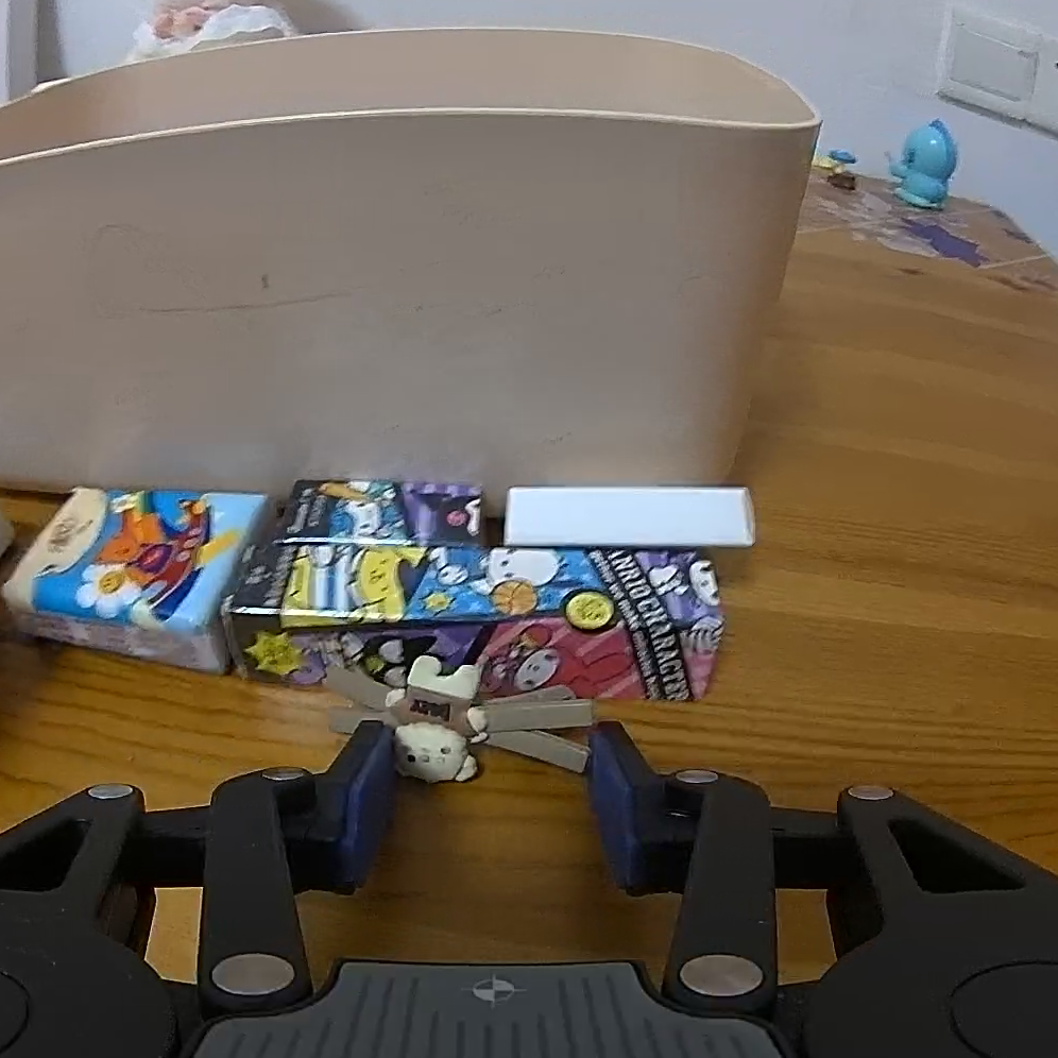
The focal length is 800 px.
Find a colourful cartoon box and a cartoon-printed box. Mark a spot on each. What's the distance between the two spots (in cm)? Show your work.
Colourful cartoon box: pixel (128, 569), depth ≈ 18.3 cm
Cartoon-printed box: pixel (600, 623), depth ≈ 17.0 cm
Difference across the image ≈ 11.4 cm
Depth difference = 18.3 − 17.0 = 1.3 cm
Total distance = √(difference across the image² + depth difference²) = √(11.4² + 1.3²) = 11.5 cm
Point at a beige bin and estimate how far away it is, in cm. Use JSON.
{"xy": [499, 258], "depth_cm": 15.7}
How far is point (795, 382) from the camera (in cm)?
29.0
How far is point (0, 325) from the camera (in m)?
0.17
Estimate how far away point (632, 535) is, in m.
0.18
